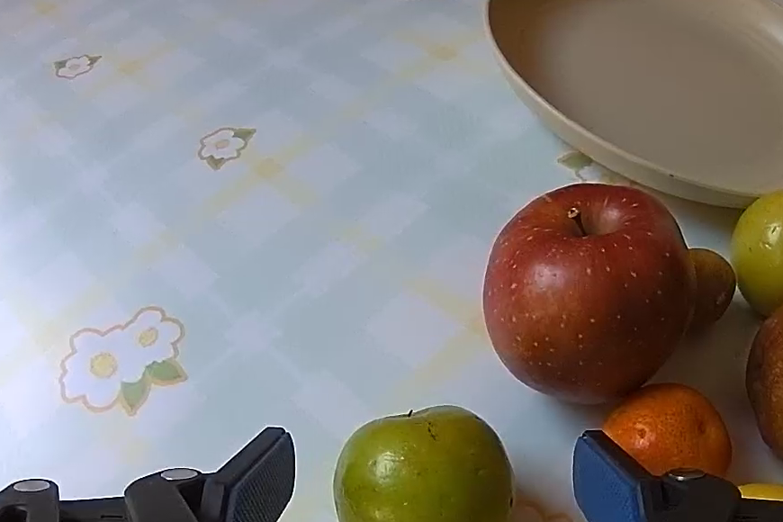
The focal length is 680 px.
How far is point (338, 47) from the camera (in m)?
0.297
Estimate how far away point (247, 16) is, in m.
0.310
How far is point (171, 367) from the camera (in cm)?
19.8
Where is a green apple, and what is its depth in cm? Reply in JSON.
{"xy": [424, 500], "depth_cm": 12.4}
